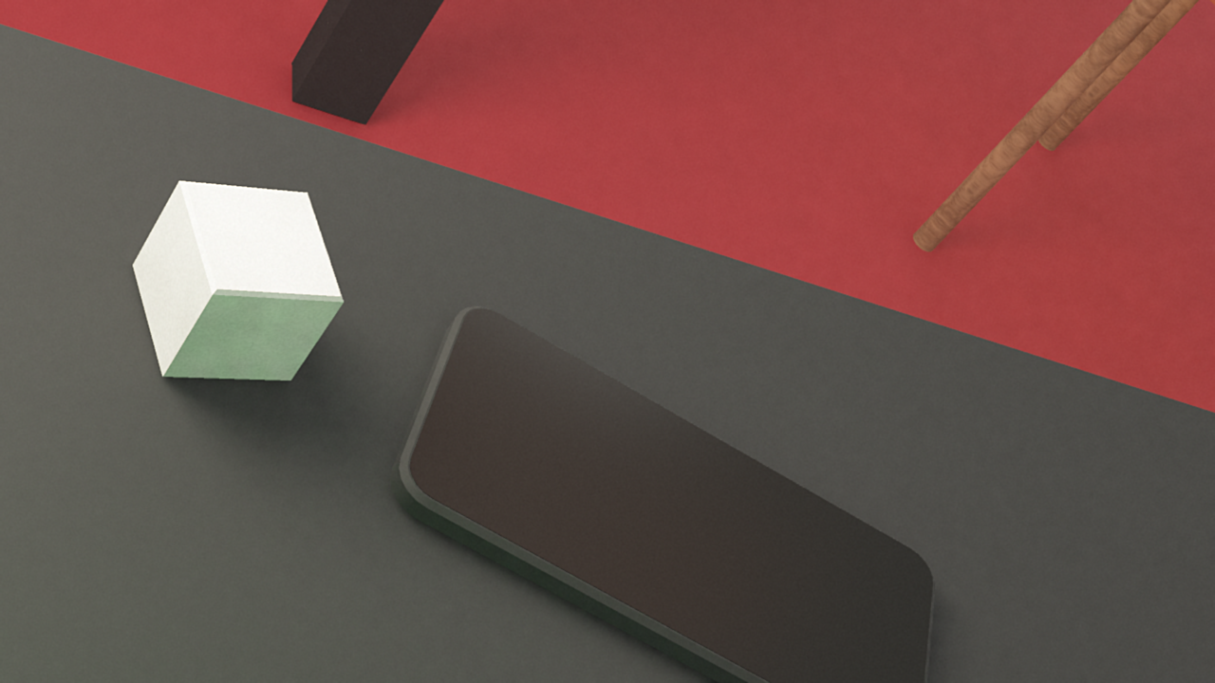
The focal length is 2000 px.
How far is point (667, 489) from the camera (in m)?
0.510
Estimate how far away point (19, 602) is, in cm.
40.4
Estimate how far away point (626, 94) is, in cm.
211.9
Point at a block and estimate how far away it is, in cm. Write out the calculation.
Pixel: (235, 283)
Endpoints: (235, 377), (241, 187)
Size in the image = √((241 - 235)² + (377 - 187)²) = 190 px
Real size ≈ 4.4 cm
Distance from the camera = focal length × real size / size in the image = 2000 × 4.4 / 190 = 46.3 cm
